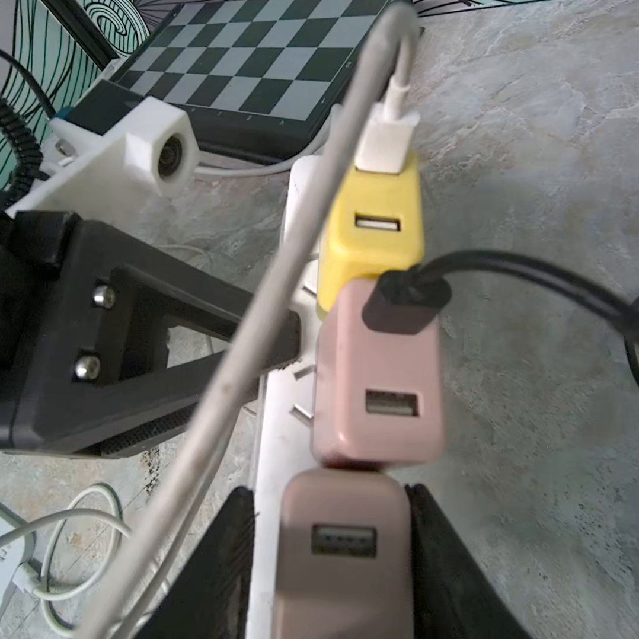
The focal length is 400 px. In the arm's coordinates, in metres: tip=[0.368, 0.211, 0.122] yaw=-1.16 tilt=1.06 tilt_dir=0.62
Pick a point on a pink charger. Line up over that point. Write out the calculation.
Pink charger: pixel (378, 393)
Going straight down, the gripper lands at: (322, 507)
Error right in the picture: about 0.020 m
Error up in the picture: about 0.020 m
Picture right, in the arm's axes = (cos(yaw), sin(yaw)) = (cos(-1.16), sin(-1.16)) = (0.399, -0.917)
Picture up, in the arm's axes = (-sin(yaw), cos(yaw)) = (0.917, 0.399)
Move = error right * picture right + error up * picture up = 0.020 * (0.399, -0.917) + 0.020 * (0.917, 0.399) = (0.026, -0.010) m
New position = tip + move = (0.368, 0.211) + (0.026, -0.010) = (0.394, 0.201) m
Distance to move = sqrt(0.026^2 + (-0.010)^2) = 0.028 m
Lined up already (within 0.02 m)? 0.028 >= 0.02, so no
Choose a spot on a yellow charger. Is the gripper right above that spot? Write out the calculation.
Yellow charger: pixel (374, 227)
Going straight down, the gripper lands at: (322, 507)
Error right in the picture: about 0.023 m
Error up in the picture: about 0.056 m
Picture right, in the arm's axes = (cos(yaw), sin(yaw)) = (cos(-1.16), sin(-1.16)) = (0.399, -0.917)
Picture up, in the arm's axes = (-sin(yaw), cos(yaw)) = (0.917, 0.399)
Move = error right * picture right + error up * picture up = 0.023 * (0.399, -0.917) + 0.056 * (0.917, 0.399) = (0.061, 0.001) m
New position = tip + move = (0.368, 0.211) + (0.061, 0.001) = (0.429, 0.212) m
Distance to move = sqrt(0.061^2 + 0.001^2) = 0.061 m
Lined up (within 0.02 m)? 0.061 >= 0.02, so no
